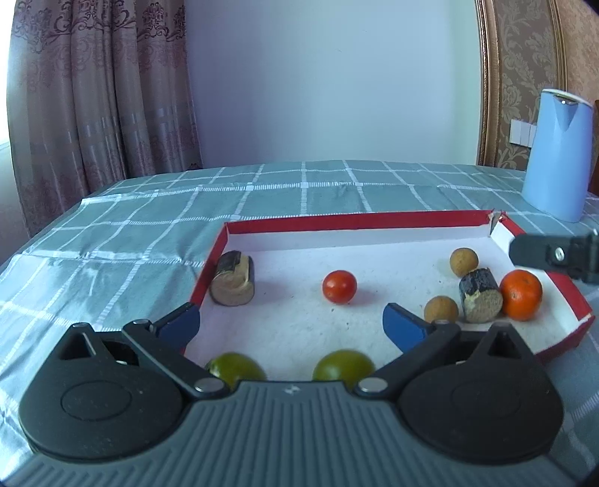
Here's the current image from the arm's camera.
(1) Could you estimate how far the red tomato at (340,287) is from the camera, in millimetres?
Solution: About 204 mm.
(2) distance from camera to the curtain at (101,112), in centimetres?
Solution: About 68 cm.
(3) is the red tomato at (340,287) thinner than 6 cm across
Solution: Yes.
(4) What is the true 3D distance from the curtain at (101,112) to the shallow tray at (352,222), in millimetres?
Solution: About 878 mm.
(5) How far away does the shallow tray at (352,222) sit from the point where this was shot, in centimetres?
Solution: About 28 cm.
